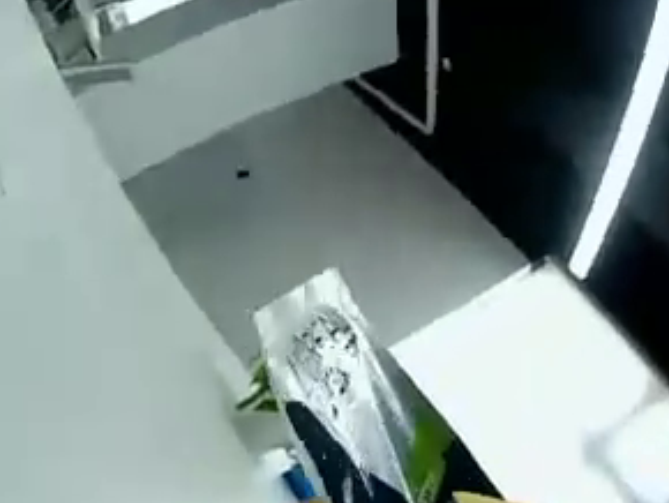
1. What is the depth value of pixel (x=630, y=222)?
93.2 in.
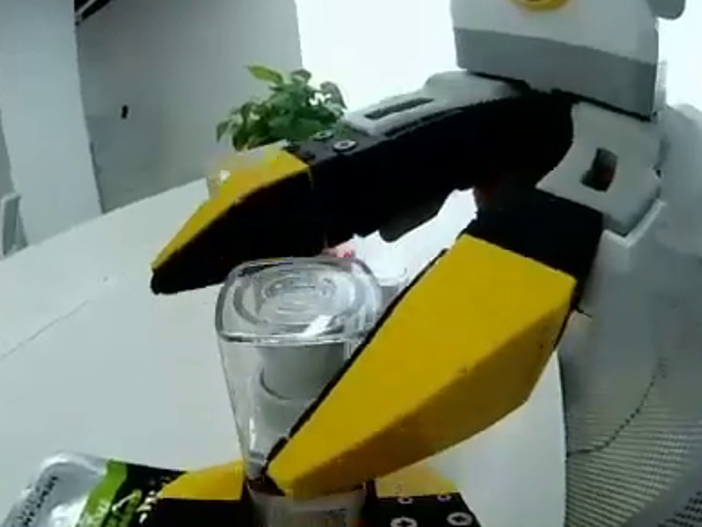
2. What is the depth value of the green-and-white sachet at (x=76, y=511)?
6.1 in.
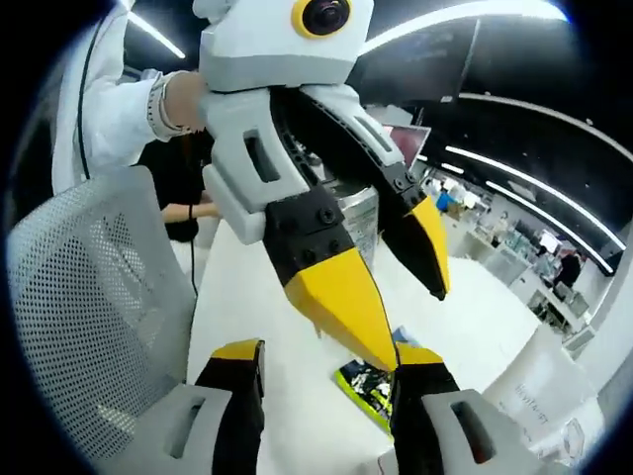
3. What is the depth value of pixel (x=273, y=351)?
8.3 in.
